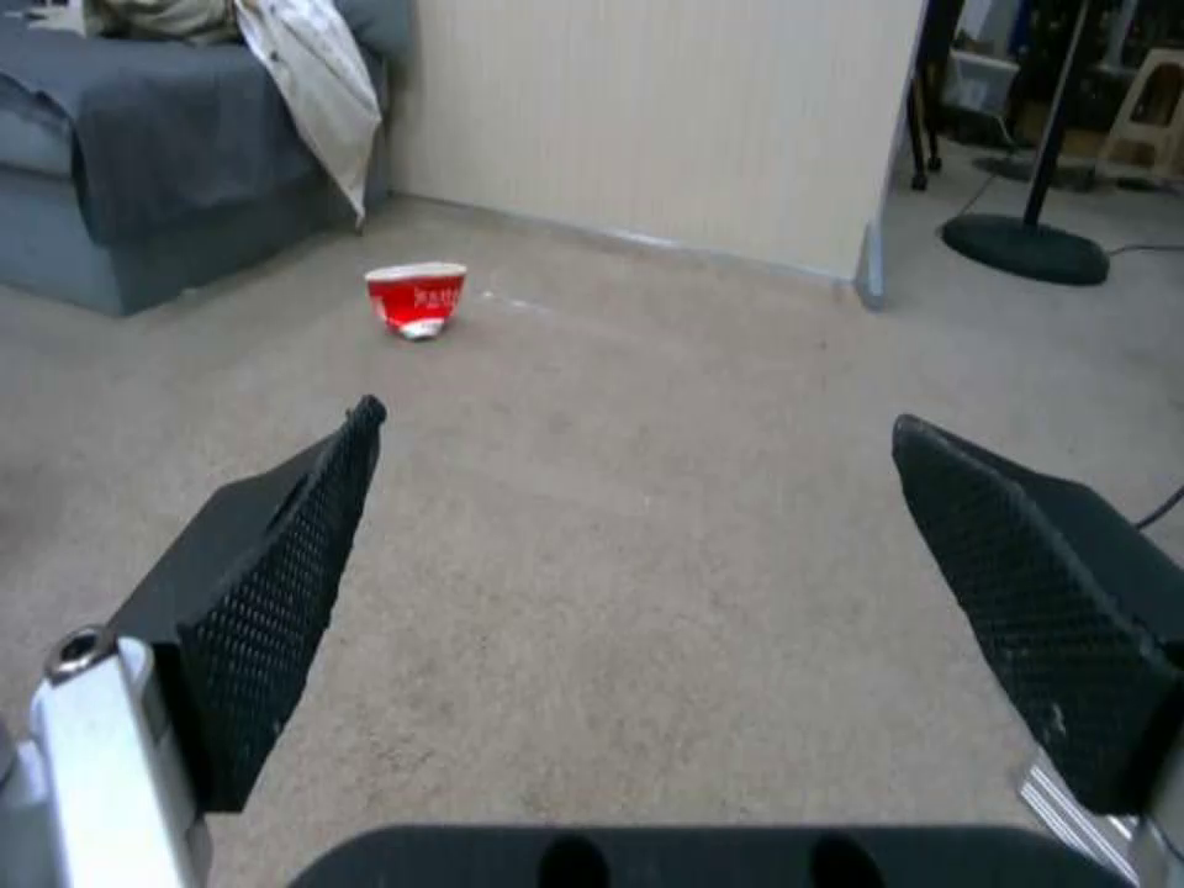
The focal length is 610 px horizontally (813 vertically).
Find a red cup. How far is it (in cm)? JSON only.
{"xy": [413, 297], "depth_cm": 95.2}
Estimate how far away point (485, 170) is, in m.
1.484
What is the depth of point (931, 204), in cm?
201.8
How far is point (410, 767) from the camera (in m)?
0.431
